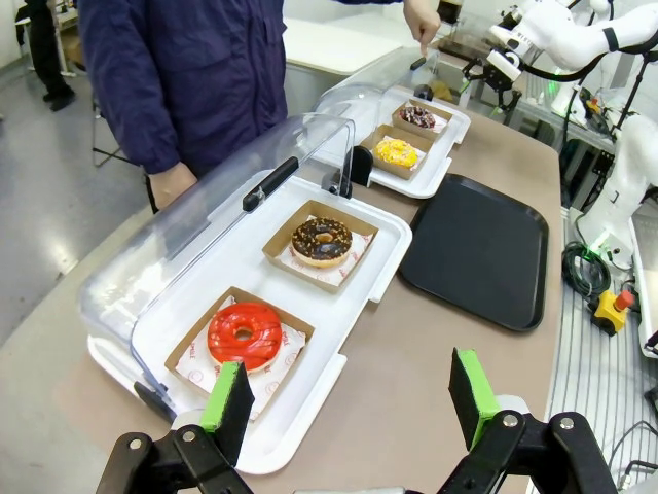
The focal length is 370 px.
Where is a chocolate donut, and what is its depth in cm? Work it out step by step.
Location: (323, 241)
Opposite edges: (292, 242), (351, 242)
Size in pixels = 351 - 292 = 59 px
Actual size: about 9.0 cm
Distance = focal length * actual size / size in pixels = 370 * 9.0 / 59 = 56.4 cm
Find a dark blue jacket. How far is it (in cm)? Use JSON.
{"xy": [186, 72], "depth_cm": 54.1}
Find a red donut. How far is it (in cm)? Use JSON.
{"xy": [245, 333], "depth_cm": 45.0}
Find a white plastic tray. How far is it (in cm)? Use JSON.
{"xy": [233, 262], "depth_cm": 54.9}
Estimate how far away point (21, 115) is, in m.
2.528
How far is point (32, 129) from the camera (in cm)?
236.5
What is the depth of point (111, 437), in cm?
35.9
